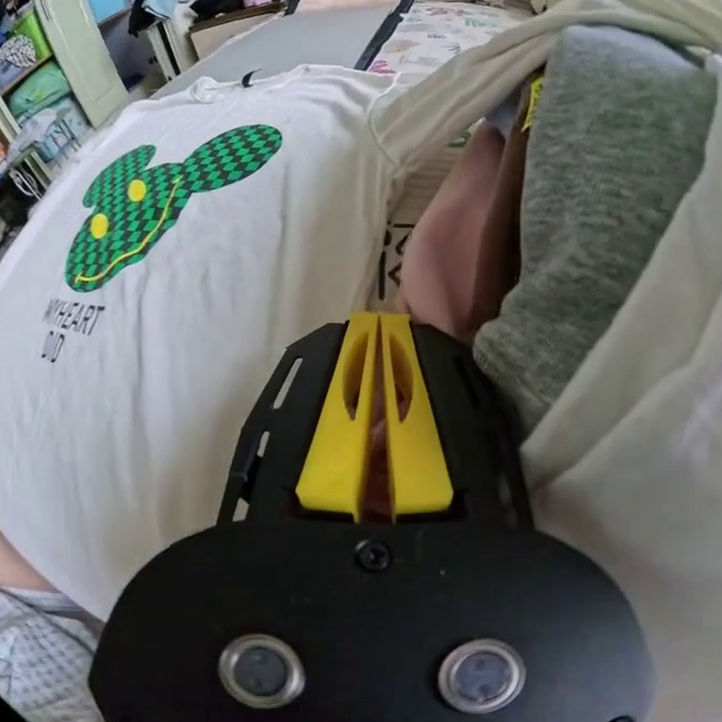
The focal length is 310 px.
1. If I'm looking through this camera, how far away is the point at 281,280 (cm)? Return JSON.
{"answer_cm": 19.1}
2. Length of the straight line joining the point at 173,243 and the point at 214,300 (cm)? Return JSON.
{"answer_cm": 8.0}
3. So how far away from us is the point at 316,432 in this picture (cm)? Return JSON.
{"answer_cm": 7.7}
